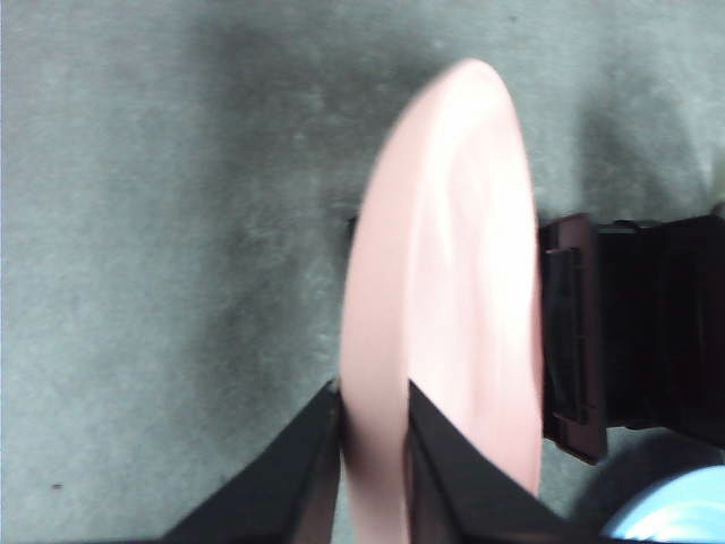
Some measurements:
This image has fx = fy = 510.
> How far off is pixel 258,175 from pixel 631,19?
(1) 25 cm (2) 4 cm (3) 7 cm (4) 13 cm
1
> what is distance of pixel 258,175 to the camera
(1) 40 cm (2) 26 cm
2
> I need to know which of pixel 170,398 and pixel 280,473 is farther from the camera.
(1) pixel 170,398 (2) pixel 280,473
1
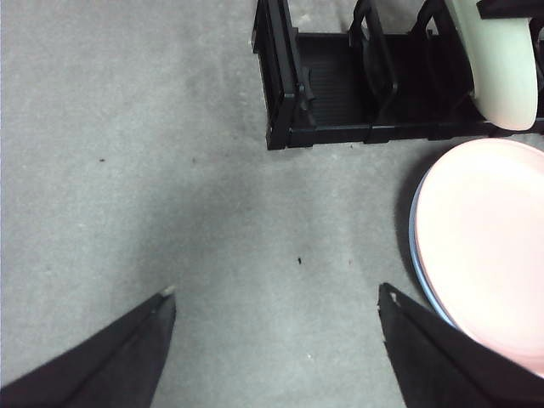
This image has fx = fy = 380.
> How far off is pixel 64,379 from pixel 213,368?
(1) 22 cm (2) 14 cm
1
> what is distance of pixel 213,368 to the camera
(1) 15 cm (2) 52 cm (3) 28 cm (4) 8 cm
3
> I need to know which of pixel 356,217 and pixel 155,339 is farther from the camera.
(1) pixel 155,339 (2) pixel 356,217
2
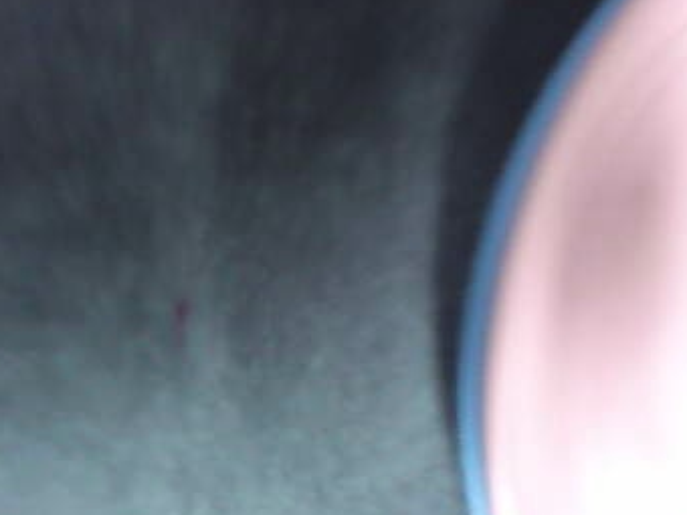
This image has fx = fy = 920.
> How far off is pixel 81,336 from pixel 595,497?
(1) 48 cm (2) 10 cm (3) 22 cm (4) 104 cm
2
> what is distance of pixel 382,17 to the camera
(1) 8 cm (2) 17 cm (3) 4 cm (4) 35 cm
2
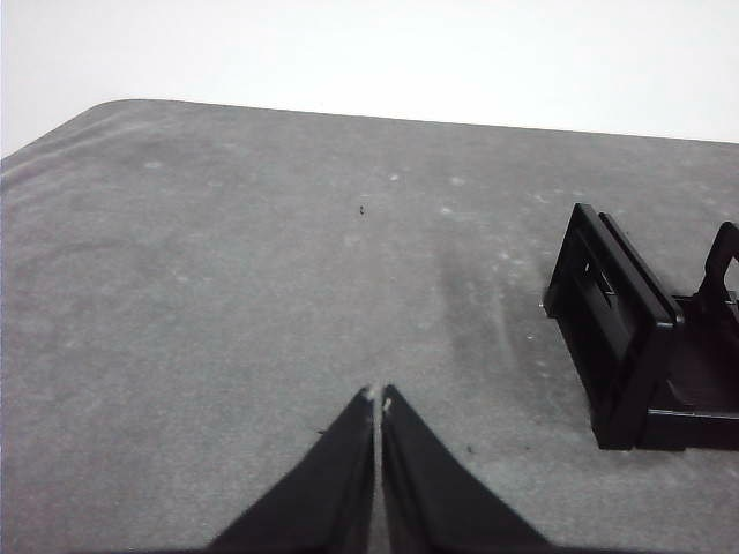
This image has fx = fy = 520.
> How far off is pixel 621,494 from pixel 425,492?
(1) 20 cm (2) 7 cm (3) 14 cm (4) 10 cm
1
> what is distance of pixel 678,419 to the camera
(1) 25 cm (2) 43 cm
1
